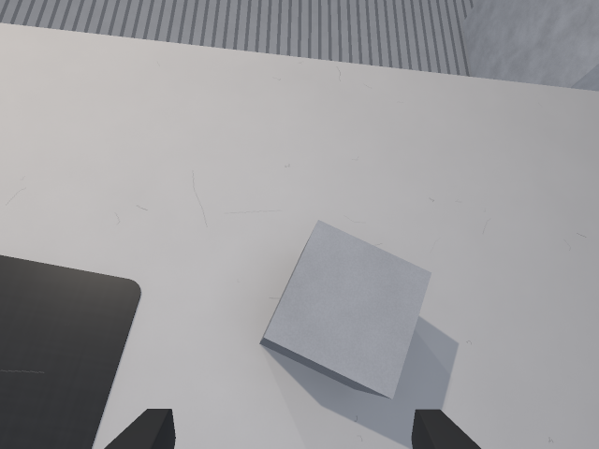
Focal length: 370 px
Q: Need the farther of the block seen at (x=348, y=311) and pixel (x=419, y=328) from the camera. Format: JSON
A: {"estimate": "pixel (x=419, y=328)"}
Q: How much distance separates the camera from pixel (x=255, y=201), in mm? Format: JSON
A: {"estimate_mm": 236}
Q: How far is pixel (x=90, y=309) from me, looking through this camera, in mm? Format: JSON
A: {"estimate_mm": 200}
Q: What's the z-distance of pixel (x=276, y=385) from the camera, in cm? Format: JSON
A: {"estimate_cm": 20}
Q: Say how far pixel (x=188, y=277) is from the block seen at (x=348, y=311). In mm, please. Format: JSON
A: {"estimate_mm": 101}
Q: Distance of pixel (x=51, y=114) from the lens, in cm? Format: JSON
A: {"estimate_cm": 24}
